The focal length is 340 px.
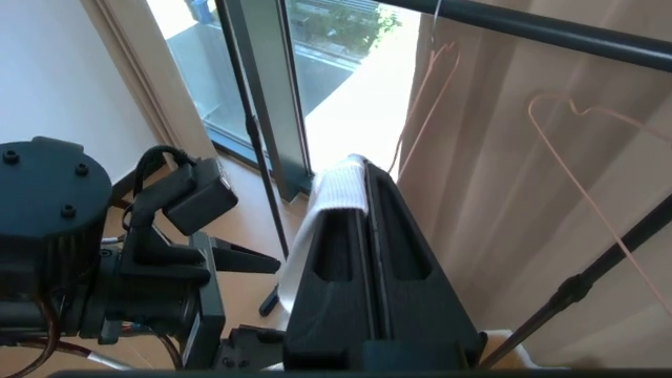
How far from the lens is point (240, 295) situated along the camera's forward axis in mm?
1461

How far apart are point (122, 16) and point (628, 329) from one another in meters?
1.858

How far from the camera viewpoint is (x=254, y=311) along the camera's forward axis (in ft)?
4.635

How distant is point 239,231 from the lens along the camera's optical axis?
5.409ft

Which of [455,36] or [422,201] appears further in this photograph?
[422,201]

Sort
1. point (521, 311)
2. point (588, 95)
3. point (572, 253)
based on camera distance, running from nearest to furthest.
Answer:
1. point (588, 95)
2. point (572, 253)
3. point (521, 311)

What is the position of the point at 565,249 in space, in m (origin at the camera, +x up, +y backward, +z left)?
(-0.142, -0.787, -0.543)

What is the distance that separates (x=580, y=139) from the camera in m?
0.591

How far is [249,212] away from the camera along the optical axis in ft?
5.622

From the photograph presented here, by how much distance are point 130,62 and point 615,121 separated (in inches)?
60.75

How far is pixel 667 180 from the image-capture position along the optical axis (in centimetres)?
53.4

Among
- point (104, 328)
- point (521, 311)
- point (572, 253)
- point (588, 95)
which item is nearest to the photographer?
point (104, 328)

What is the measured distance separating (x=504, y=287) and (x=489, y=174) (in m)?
0.487

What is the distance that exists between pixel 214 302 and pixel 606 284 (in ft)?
3.088

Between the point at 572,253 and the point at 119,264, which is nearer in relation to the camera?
the point at 119,264

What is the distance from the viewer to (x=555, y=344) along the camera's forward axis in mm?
1105

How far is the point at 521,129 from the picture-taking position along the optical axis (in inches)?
25.51

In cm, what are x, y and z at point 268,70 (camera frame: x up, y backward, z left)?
(43.2, -123.8, 24.1)

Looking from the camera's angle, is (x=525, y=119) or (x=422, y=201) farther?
(x=422, y=201)

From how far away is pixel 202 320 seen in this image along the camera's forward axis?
23.4 cm

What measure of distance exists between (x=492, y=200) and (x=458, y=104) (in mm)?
267

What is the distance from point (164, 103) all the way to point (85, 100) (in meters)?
0.385

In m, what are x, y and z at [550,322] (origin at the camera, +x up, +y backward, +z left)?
(-0.422, -1.053, -0.681)
